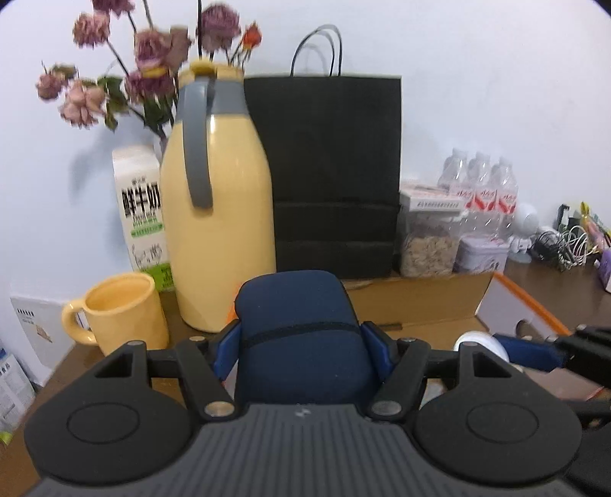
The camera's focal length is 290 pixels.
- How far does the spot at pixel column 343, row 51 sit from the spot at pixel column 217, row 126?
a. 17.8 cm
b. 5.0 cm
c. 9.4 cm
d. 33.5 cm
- d.
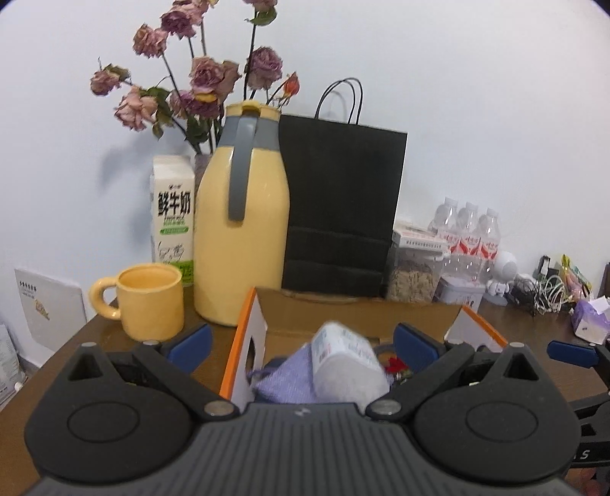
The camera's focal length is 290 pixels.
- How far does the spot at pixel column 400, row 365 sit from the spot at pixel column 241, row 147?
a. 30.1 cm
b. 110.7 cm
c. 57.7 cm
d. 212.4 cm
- a.
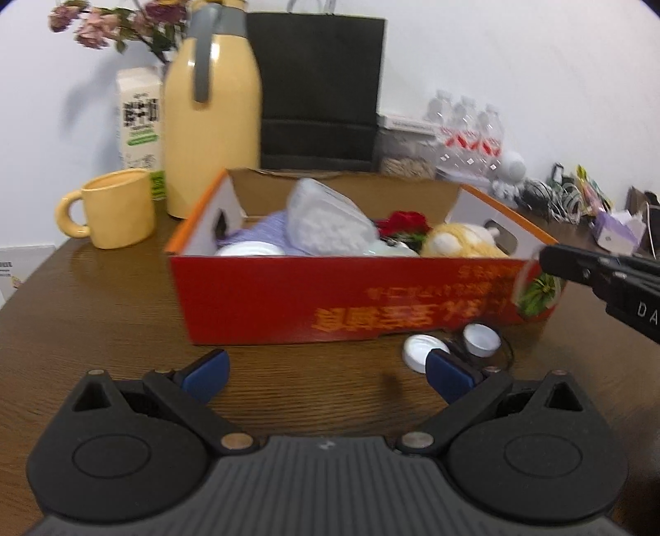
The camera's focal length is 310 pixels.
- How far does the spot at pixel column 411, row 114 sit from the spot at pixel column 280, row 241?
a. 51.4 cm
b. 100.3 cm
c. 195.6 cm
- a.
